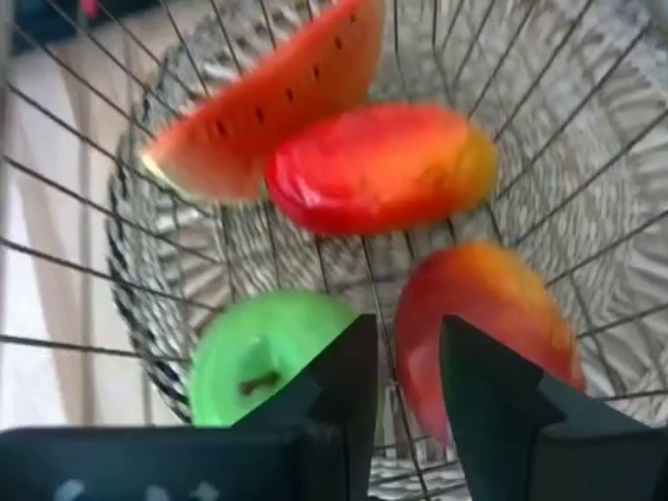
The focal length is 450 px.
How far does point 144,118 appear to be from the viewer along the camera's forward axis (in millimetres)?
299

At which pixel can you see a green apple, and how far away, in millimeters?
(260,369), 174 millimeters

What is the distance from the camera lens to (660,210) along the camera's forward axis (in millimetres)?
239

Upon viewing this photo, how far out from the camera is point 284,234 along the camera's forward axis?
260 mm

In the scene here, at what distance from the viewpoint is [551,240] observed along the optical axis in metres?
0.241

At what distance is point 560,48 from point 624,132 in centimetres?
7.1

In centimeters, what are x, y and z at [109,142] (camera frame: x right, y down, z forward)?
(-14.2, -6.8, 29.7)

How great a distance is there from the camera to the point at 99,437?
36 millimetres

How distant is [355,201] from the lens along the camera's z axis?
19.3cm

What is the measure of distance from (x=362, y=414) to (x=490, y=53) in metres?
0.284

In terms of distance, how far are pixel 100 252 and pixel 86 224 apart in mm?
22

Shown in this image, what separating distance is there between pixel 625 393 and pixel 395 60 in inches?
9.31

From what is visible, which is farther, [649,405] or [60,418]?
[60,418]

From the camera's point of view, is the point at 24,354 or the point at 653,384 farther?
the point at 24,354

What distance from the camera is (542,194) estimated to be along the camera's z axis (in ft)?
0.821

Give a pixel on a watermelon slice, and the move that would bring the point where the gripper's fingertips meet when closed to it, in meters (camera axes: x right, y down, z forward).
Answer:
[267, 96], offset (-0.049, -0.091, 0.103)

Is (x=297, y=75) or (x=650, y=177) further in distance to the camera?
(x=650, y=177)

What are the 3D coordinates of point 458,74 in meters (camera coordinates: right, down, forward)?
(0.080, -0.113, 0.283)

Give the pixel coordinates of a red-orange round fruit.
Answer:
(490,320)

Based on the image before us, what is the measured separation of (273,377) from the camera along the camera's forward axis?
17.3 cm
